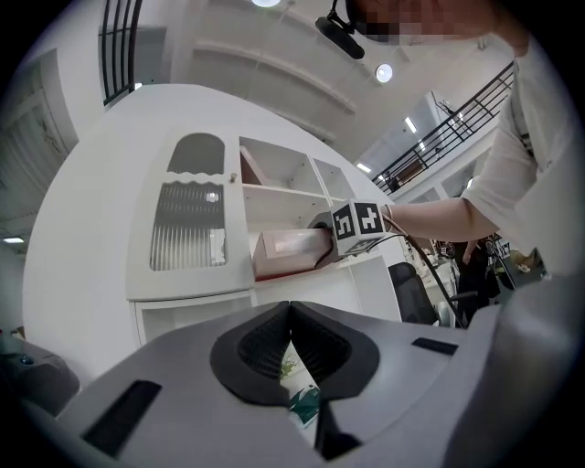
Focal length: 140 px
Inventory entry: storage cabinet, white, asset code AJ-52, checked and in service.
Q1. Which one is less deep in the scene, the spot at <254, 155> or the spot at <324, 109>?
A1. That would be the spot at <254, 155>.

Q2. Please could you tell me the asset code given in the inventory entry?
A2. AJ-52

Q3. Which is the more distant of the pink pack seen at <288, 251> and the spot at <223, 123>?
A3. The spot at <223, 123> lies farther out.

Q4. Which is at a greater distance from the camera, the spot at <398, 151> or the spot at <304, 318>?
A4. It would be the spot at <398, 151>.

Q5. In this picture, how far from the camera is the spot at <392, 240>?
A5. Roughly 138.3 centimeters.

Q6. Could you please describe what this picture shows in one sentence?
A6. A fisheye view from a gripper shows a white cabinet with open shelves and a ribbed glass door, where a person's arm reaches in with another gripper beside a pale pink box.

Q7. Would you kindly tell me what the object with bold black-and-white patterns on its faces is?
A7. It is a cube-shaped marker attached to a handheld gripper.

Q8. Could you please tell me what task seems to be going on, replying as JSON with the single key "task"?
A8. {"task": "handling a pale pink box on a cabinet shelf with a gripper"}

